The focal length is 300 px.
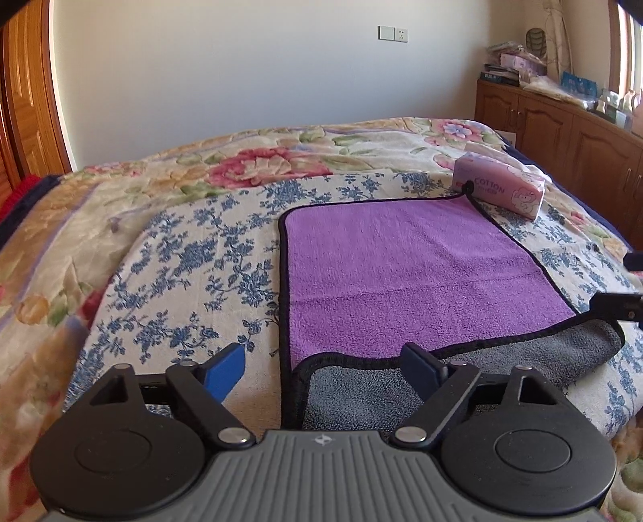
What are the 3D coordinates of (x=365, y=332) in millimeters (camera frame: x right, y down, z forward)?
(30, 40, 219)

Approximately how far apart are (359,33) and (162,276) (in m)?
1.538

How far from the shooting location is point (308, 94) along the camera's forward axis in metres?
1.319

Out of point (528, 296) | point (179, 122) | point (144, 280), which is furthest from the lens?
point (179, 122)

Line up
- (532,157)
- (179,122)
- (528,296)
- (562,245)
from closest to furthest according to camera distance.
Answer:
(528,296) < (562,245) < (532,157) < (179,122)

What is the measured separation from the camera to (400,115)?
1456 mm

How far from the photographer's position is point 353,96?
135.7 centimetres

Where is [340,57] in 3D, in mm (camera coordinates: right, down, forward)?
(81, -1116, 1207)

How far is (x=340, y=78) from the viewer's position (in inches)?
50.59

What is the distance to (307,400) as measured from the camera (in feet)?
0.493

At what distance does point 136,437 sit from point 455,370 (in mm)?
104

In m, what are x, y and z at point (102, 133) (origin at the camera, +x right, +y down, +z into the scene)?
(-1.220, -0.799, 1.159)

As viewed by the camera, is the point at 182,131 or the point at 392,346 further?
the point at 182,131

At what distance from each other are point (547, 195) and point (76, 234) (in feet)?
3.051

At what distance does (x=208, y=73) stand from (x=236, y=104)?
0.231 metres

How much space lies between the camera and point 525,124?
3.605 ft

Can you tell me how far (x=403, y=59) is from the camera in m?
1.245

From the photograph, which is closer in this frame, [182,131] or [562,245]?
[562,245]

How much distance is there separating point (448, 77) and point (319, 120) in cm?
81.2

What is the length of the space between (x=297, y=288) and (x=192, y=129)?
1468 millimetres

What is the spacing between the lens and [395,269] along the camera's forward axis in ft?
0.907

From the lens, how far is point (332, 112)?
1.401m

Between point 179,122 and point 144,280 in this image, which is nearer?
point 144,280
